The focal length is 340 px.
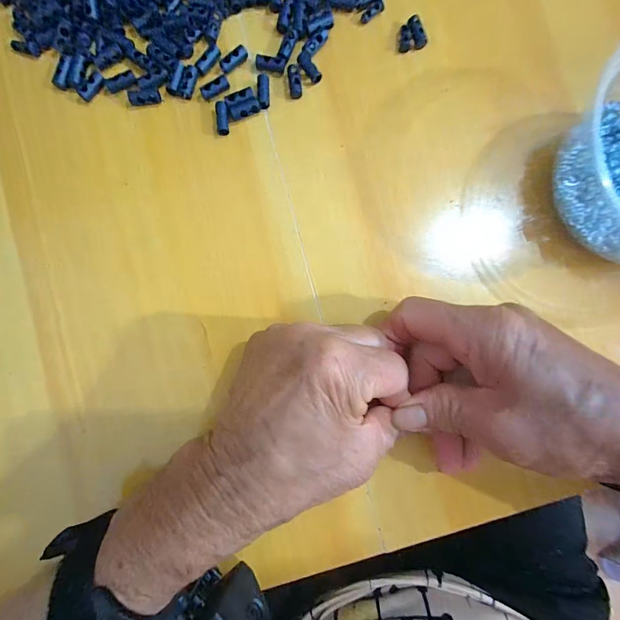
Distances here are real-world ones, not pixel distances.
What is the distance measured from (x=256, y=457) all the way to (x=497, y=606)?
0.846 feet

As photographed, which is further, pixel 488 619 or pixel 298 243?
pixel 488 619

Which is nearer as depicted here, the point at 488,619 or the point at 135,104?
the point at 135,104

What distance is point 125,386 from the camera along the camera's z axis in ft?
0.658

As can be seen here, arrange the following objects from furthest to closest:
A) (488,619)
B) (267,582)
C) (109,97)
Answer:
(488,619) → (109,97) → (267,582)

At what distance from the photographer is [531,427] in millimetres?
137

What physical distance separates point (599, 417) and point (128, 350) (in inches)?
9.19

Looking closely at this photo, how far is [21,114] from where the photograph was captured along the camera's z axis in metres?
0.208

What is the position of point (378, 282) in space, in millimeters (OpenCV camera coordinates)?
(43, -17, 210)

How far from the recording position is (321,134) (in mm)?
214

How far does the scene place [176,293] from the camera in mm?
205

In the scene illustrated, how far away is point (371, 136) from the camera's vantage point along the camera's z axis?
215 millimetres

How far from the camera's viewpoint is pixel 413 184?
0.703 feet

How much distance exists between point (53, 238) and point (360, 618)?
0.334 m

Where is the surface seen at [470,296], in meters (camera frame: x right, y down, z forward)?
(0.101, -0.008, 0.211)

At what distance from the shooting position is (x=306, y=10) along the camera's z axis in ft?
0.698

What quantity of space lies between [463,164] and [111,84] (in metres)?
0.226

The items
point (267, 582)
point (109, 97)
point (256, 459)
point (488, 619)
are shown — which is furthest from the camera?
point (488, 619)

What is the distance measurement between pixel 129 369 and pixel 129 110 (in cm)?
16.0

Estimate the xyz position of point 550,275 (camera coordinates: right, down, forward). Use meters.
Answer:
(0.154, -0.022, 0.216)

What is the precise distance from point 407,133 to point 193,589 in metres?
0.281

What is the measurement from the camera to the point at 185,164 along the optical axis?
0.686 feet

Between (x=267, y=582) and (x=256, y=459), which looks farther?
(x=267, y=582)
